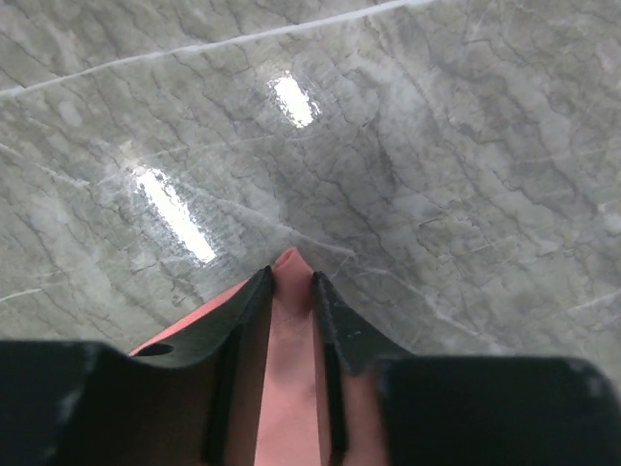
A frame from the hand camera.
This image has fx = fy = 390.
Q1. How far from the camera would you say the spot at pixel (409, 76) is, in cm? Return JSON.
A1. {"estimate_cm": 13.8}

Q2. how far behind the spot at pixel (585, 69), depth-wise, is the spot at pixel (140, 322), in cm? Return JSON.
A2. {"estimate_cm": 2.5}

Q3. Which sits closer to the camera, the spot at pixel (584, 59) or the spot at pixel (277, 406), in this frame? Return JSON.
A3. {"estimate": "spot at pixel (584, 59)"}

Q4. Find the real distance, not the image one, between the spot at pixel (500, 296) and the spot at pixel (140, 322). (Unit: cm) Return JSON.
A4. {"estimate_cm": 14.6}

